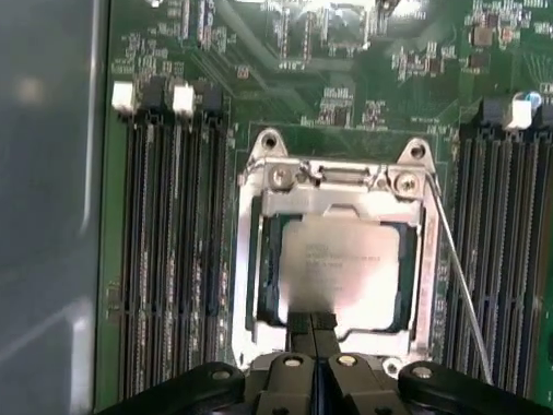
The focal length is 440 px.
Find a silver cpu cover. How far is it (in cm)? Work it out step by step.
Location: (344, 213)
Endpoints: (236, 247), (436, 259)
Apparent size = sqrt((436 - 236)^2 + (259 - 247)^2) = 200 px
Real size: about 7.6 cm
Distance = focal length * real size / apparent size = 440 * 7.6 / 200 = 16.7 cm
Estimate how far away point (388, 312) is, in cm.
15.9
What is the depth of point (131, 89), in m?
0.145
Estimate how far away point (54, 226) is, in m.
0.137
